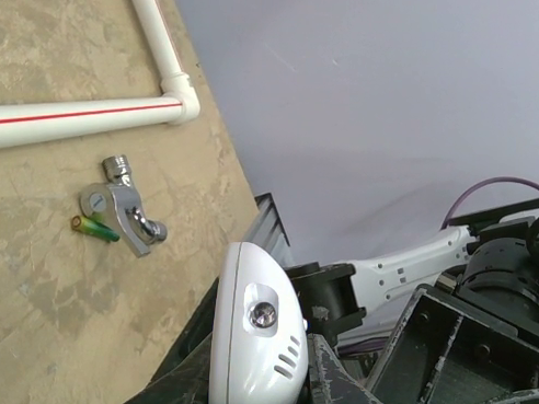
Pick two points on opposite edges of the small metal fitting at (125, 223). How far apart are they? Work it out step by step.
True size ≈ 6.3 cm
Opposite edges: (102, 183), (144, 255)
Apparent size = √((144 − 102)² + (255 − 183)²) = 83 px
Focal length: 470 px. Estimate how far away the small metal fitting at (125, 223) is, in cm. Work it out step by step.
Distance from the camera = focal length × true size / apparent size = 470 × 6.3 / 83 = 35.7 cm
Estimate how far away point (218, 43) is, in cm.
68.4
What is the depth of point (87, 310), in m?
0.340
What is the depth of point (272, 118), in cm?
72.4
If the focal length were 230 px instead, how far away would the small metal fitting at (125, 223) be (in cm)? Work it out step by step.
Distance from the camera = focal length × true size / apparent size = 230 × 6.3 / 83 = 17.5 cm
